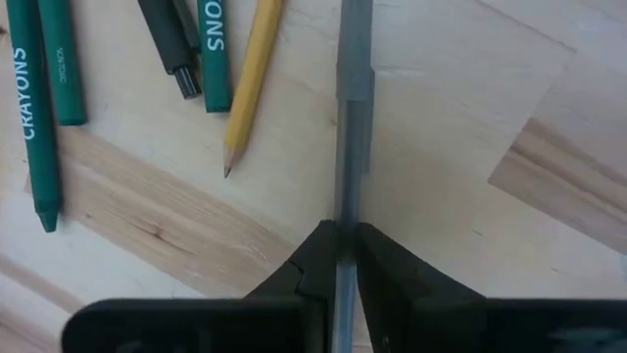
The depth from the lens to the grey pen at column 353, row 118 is 0.10 meters.
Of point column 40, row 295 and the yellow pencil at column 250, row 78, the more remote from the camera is point column 40, row 295.
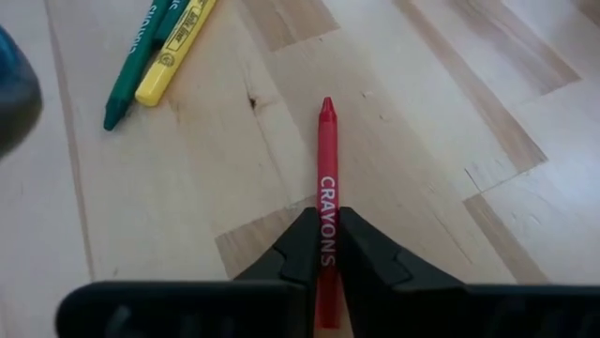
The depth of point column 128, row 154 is 0.09 meters.
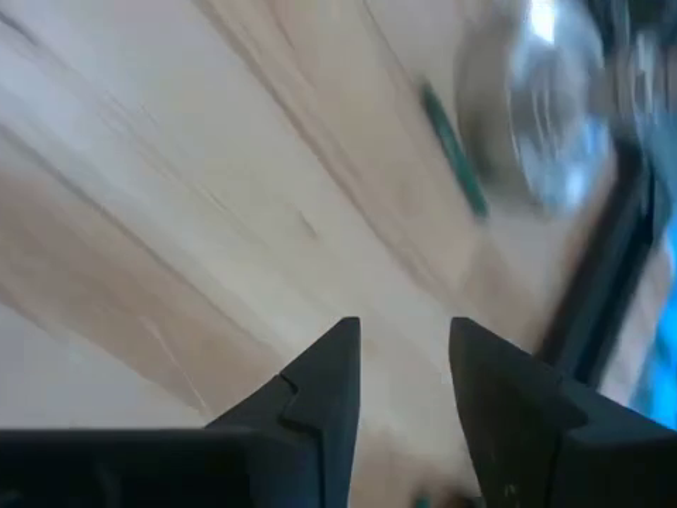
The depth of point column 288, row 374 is 0.07 meters.
